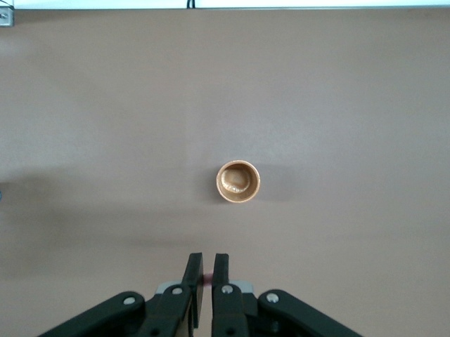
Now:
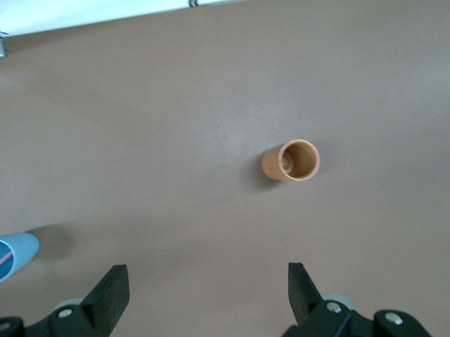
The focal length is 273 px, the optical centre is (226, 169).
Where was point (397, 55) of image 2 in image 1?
[398, 96]
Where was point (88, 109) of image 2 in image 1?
[70, 87]
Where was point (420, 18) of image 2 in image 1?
[435, 62]
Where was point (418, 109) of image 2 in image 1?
[408, 160]
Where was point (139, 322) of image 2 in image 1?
[67, 293]
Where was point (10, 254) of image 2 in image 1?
out of view
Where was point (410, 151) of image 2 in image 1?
[387, 203]
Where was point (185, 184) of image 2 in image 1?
[140, 178]
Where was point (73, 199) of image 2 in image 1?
[38, 165]
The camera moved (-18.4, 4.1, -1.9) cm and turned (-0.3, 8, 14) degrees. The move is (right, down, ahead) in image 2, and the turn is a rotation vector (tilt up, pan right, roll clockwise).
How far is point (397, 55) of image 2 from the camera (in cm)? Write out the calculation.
Same point in image 1: (398, 96)
Lens distortion: small
Without the rotation = (398, 96) rotated by (0.3, -8, -14) degrees = (329, 67)
Parallax in x = 329 − 397 = -68 px
Pixels from centre = 329 − 226 = 103 px
Depth = (focal length × move right − pixels from centre × move ahead) ÷ parallax = (273 × (-18.4) − 103 × (-1.9)) ÷ (-68) = (-5023.2 − (-195.7)) ÷ (-68) = -4827.5 ÷ (-68) = 71.0 cm
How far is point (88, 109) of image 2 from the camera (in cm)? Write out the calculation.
Same point in image 1: (70, 87)
Lens distortion: small
Without the rotation = (70, 87) rotated by (0.3, -8, -14) degrees = (-3, 126)
Parallax in x = -3 − 88 = -91 px
Pixels from centre = -3 − 226 = -229 px
Depth = (focal length × move right − pixels from centre × move ahead) ÷ parallax = (273 × (-18.4) − (-229) × (-1.9)) ÷ (-91) = (-5023.2 − 435.1) ÷ (-91) = -5458.3 ÷ (-91) = 60.0 cm
